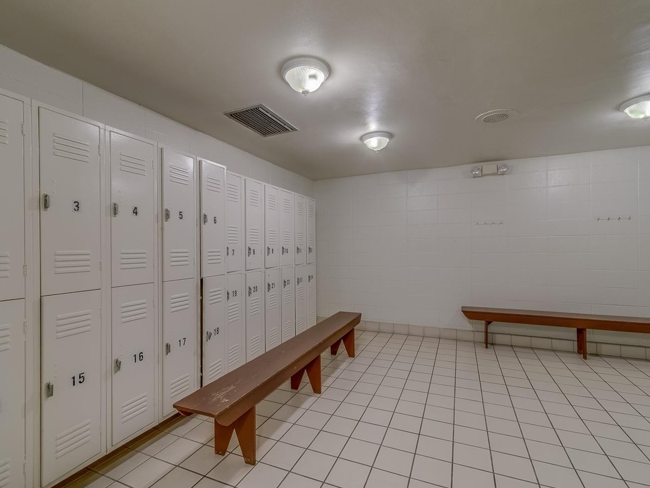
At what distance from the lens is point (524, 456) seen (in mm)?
2234

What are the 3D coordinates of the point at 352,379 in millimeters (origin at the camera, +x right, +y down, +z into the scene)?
(343, 1692, 3672)

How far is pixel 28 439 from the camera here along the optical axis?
1778 millimetres

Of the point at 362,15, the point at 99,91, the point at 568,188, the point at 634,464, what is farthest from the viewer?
the point at 568,188

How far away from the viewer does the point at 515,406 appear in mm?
2944

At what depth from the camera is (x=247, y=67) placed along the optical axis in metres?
2.25

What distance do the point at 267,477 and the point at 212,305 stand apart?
5.62 ft

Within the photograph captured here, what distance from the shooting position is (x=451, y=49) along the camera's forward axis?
2.06 m

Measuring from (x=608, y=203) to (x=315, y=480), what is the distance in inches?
212

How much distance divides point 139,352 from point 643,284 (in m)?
6.40

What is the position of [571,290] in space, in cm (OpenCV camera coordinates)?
(384, 72, 451)

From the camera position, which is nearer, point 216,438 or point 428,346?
point 216,438

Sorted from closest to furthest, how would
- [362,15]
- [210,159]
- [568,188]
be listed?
[362,15] → [210,159] → [568,188]

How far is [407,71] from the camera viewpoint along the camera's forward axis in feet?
7.64

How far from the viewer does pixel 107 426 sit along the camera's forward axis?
2.19 m

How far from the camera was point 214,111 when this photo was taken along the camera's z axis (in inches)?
119

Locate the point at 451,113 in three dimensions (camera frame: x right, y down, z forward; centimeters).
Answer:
(135, -140, 309)

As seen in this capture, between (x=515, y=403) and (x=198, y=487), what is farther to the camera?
(x=515, y=403)

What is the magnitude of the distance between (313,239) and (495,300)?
11.2ft

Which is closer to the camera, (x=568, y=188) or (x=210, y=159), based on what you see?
(x=210, y=159)

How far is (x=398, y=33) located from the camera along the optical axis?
6.24 feet

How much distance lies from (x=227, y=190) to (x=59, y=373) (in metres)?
2.22

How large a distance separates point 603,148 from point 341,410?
17.1ft
